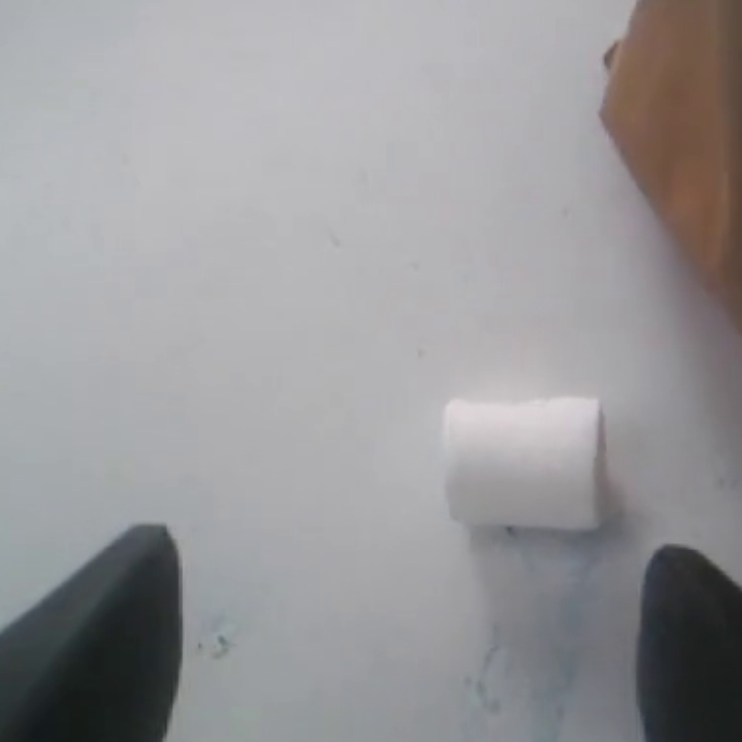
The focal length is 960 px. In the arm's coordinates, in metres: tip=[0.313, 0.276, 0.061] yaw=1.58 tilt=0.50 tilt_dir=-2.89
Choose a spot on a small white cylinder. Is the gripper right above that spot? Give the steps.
Small white cylinder: at (525, 462)
Where the gripper would land: (443, 570)
Offset right in the picture ≈ 0.014 m
Offset up in the picture ≈ 0.019 m
Picture right, in the arm's axes = (cos(yaw), sin(yaw)) = (cos(1.58), sin(1.58)) = (-0.009, 1.000)
Picture up, in the arm's axes = (-sin(yaw), cos(yaw)) = (-1.000, -0.009)
Move = offset right × picture right + offset up × picture up = 0.014 × (-0.009, 1.000) + 0.019 × (-1.000, -0.009) = (-0.019, 0.014) m
Target = tip + move = (0.313, 0.276) + (-0.019, 0.014) = (0.294, 0.290) m
Distance to move = √((-0.019)² + 0.014²) = 0.024 m
Lined up (within 0.02 m)? 0.024 ≥ 0.02, so no
